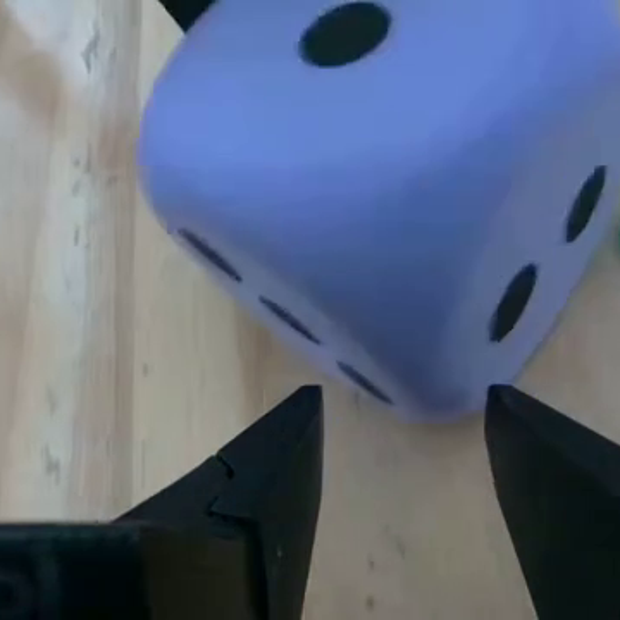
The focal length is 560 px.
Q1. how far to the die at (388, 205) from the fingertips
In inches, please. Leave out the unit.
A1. 1.8

